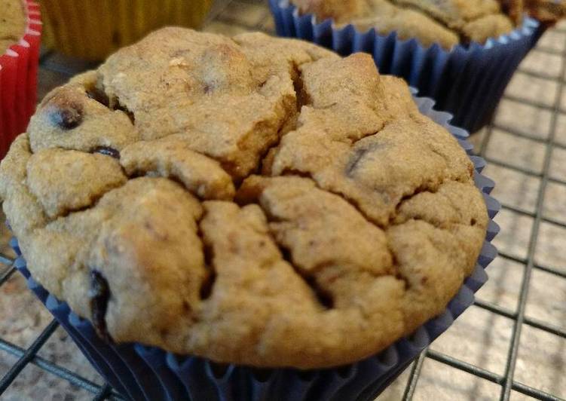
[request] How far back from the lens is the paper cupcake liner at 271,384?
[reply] Depth: 5.3 inches.
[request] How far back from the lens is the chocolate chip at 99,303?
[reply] Depth: 5.0 inches.
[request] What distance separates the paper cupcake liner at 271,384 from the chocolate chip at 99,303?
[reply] My estimate is 1.1 inches.
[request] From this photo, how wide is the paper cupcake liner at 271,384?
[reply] It's about 2.3 inches across.
